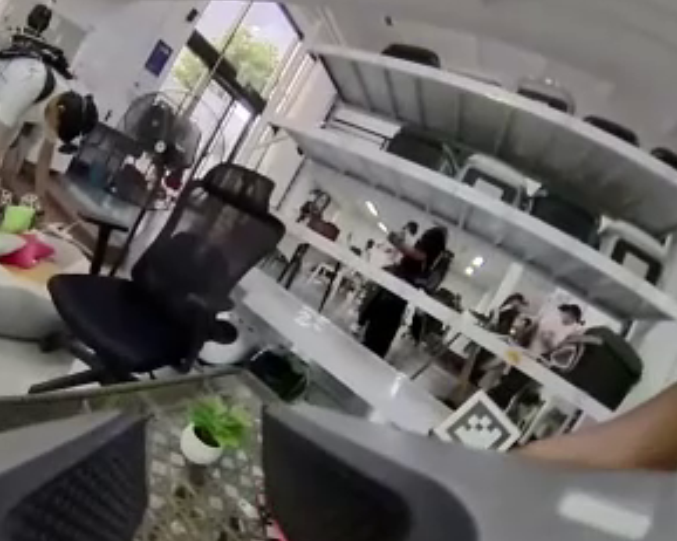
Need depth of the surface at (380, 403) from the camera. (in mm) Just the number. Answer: 1347
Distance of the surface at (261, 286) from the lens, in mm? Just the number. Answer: 1810
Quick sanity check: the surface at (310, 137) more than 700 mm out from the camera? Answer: Yes
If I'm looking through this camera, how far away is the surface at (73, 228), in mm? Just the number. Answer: 2140
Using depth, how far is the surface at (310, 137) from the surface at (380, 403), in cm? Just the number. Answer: 116.0
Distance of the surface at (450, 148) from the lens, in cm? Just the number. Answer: 154.4
